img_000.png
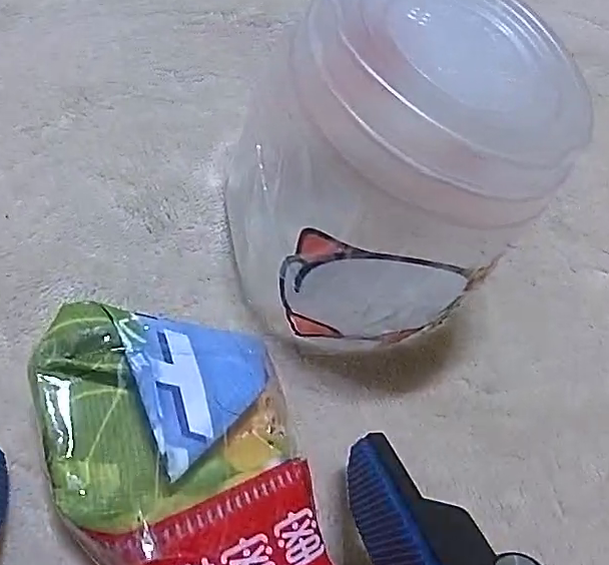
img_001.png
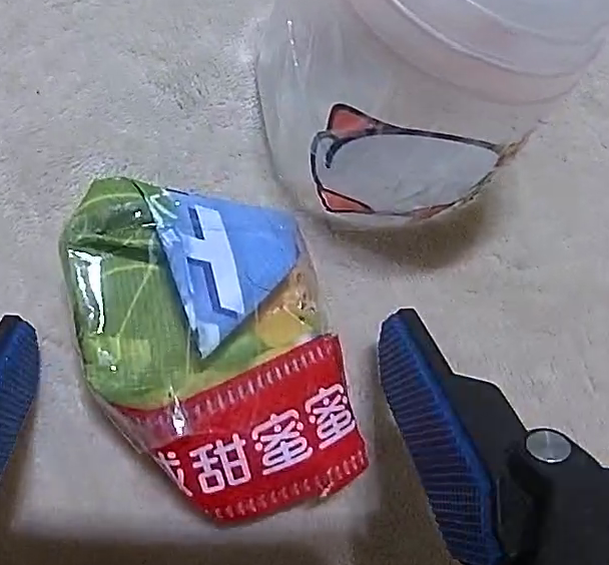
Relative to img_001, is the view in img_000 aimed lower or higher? Higher
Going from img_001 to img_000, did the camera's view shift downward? No
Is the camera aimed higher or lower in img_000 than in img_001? Higher
